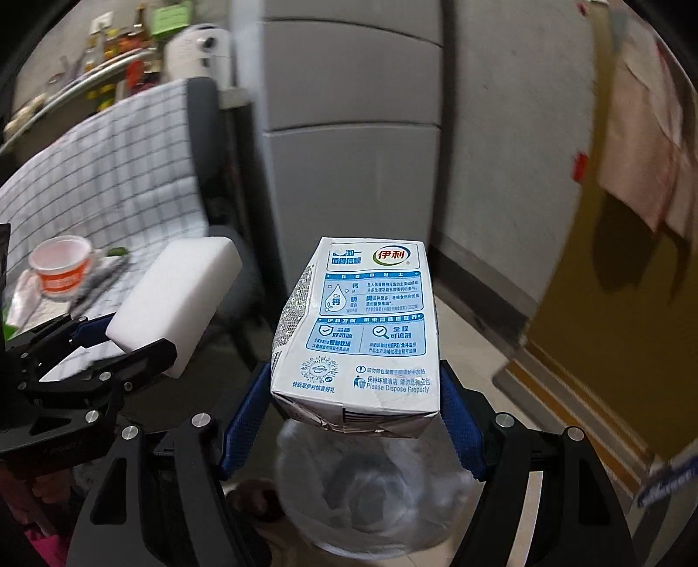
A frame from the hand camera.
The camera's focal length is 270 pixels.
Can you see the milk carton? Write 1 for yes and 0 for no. 1
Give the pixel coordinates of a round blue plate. No round blue plate in view, so I can't say.
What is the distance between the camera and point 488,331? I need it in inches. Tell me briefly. The depth is 33.8 inches.
